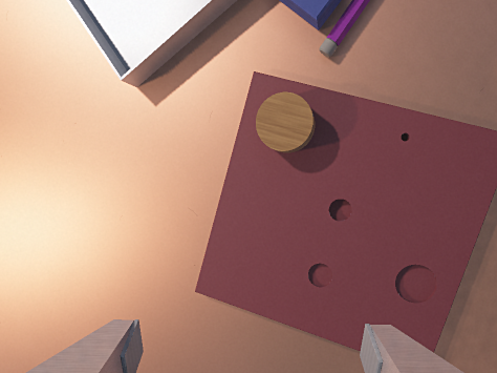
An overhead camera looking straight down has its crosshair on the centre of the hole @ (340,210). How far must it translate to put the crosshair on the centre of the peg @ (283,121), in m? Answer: 0.076
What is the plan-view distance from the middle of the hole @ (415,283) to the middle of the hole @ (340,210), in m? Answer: 0.078
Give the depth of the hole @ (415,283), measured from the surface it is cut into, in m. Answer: 0.004
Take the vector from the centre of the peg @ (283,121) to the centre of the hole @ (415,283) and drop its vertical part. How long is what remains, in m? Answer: 0.153
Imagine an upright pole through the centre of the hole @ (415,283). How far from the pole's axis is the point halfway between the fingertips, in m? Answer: 0.088
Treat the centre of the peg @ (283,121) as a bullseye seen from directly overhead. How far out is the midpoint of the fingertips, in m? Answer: 0.095
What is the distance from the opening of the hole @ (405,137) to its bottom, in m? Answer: 0.010
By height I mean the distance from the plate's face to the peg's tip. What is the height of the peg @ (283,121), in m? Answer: 0.022
